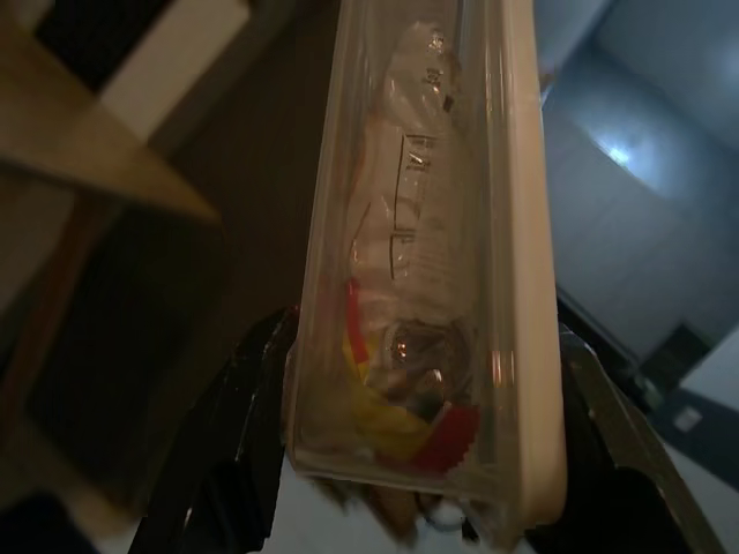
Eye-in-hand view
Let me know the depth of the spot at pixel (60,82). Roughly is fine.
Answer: Approximately 0.83 m.
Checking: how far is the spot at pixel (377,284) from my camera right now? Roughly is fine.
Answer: Approximately 0.10 m.
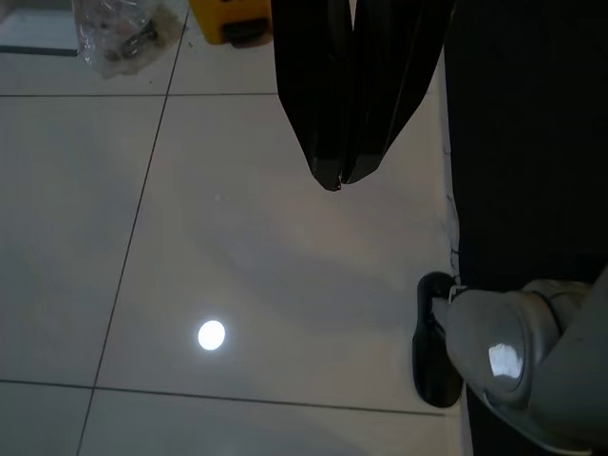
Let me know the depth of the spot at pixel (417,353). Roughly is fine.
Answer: Approximately 0.55 m.
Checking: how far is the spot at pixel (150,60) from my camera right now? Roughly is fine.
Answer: Approximately 0.78 m.
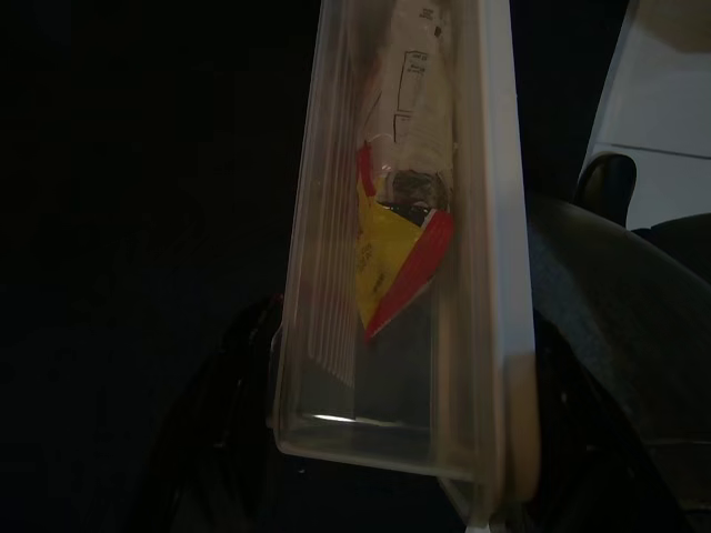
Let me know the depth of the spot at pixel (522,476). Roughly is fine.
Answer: Approximately 0.08 m.
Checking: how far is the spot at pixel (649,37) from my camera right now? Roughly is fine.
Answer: Approximately 0.57 m.
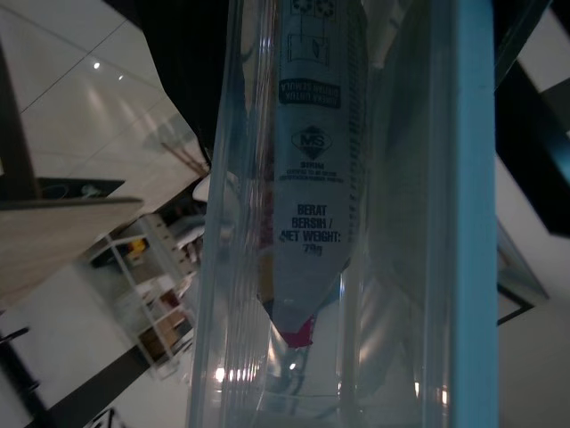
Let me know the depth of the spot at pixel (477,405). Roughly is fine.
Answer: Approximately 0.07 m.
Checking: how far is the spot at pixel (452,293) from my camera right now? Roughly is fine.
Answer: Approximately 0.07 m.
